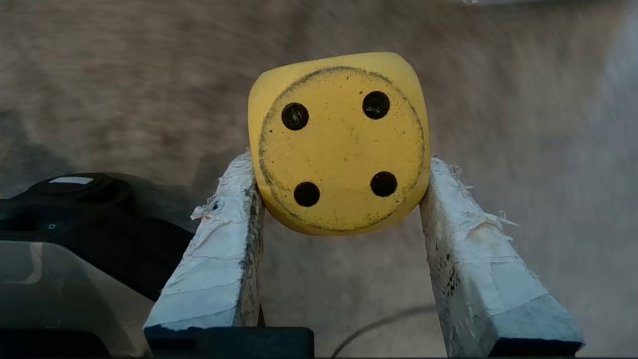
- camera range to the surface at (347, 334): 0.613 m
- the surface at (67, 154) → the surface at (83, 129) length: 0.051 m
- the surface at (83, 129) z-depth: 0.494 m
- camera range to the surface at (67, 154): 0.507 m
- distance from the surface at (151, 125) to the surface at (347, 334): 0.476 m
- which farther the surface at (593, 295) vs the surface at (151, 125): The surface at (593, 295)
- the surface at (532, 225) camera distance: 0.550 m
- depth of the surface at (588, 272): 0.585 m
